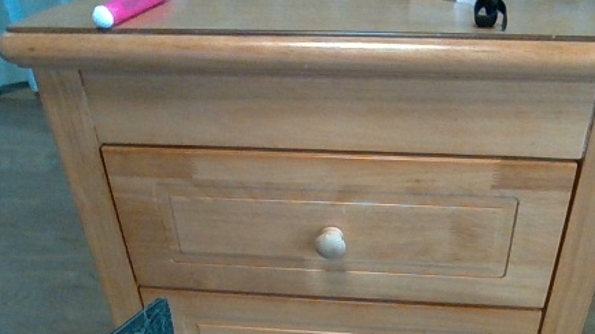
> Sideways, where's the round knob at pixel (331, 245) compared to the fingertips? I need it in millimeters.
Left: 18 millimeters
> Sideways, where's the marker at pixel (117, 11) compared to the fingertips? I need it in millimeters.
Left: 169 millimeters
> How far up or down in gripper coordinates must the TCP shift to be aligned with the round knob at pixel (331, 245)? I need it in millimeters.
Down: 190 millimeters
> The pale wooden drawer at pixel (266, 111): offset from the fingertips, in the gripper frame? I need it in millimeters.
Left: 65 millimeters, down: 81 millimeters, forward: 300 millimeters
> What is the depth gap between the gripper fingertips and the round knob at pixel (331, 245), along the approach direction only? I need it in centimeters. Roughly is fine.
28 centimeters
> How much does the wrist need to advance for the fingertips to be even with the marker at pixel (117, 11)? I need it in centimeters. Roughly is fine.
32 centimeters
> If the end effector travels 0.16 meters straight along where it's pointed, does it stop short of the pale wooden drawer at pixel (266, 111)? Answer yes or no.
Yes
